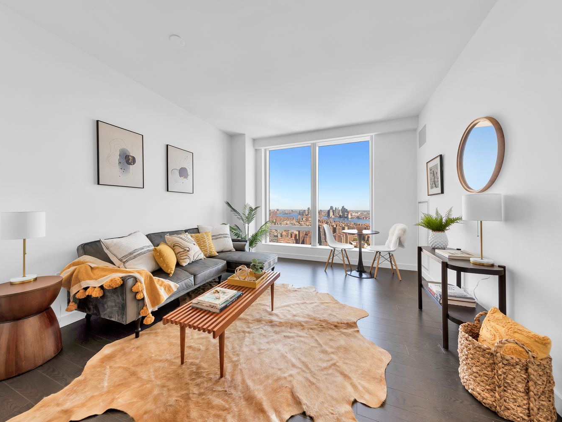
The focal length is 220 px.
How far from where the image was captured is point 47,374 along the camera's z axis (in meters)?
1.54

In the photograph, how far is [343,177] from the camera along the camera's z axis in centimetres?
504

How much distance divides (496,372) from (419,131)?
3.84m

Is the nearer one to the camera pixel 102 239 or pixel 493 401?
pixel 493 401

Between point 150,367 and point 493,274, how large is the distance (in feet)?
8.92

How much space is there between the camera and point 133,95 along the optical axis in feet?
9.65

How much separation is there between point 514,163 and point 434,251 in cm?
100

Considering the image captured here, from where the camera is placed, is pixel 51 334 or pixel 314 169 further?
pixel 314 169

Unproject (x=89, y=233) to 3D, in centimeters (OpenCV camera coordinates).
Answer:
(-214, 25, 243)

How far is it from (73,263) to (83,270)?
0.24 meters

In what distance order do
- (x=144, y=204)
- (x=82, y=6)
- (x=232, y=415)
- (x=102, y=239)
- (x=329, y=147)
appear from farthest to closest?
(x=329, y=147), (x=144, y=204), (x=102, y=239), (x=82, y=6), (x=232, y=415)

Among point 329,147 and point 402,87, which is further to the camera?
point 329,147

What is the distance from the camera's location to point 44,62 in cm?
206

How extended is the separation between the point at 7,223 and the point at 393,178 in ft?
17.0

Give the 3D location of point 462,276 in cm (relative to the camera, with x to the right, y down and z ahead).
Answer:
(201, 72, 257)

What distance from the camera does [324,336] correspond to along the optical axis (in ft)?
6.76

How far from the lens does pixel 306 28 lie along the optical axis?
2150mm

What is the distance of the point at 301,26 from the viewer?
213 cm

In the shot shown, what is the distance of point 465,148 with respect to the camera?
2417 millimetres

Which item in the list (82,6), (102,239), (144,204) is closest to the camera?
(82,6)

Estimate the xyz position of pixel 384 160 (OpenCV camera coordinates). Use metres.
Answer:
(2.05, -1.00, 4.54)

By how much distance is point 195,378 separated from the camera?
59.4 inches

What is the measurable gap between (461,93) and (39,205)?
4454mm
